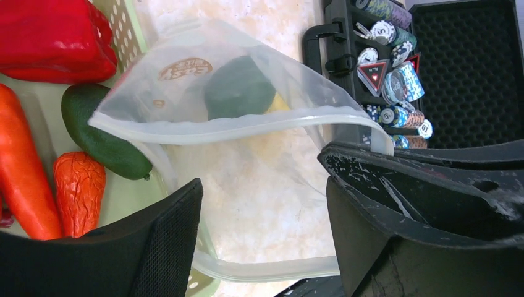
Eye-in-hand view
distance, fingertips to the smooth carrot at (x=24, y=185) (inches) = 7.7
